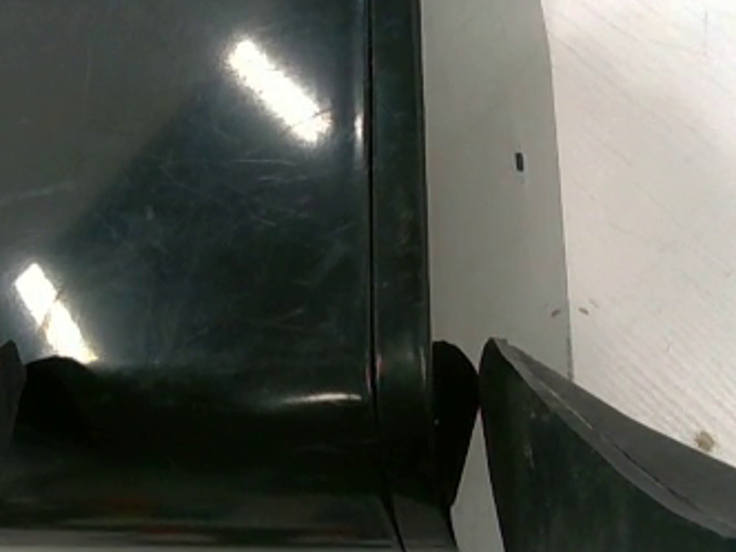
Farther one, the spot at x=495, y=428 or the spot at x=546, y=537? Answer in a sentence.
The spot at x=495, y=428 is further.
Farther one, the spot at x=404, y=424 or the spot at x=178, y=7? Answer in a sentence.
The spot at x=178, y=7 is further.
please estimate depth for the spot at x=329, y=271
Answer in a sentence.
The camera is 13.2 centimeters from the spot at x=329, y=271.
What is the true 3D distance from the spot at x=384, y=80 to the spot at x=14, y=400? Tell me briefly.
roughly 8.2 centimeters
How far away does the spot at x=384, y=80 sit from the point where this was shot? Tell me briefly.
Estimated at 13.8 centimeters.
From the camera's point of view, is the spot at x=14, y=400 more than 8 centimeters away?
Yep
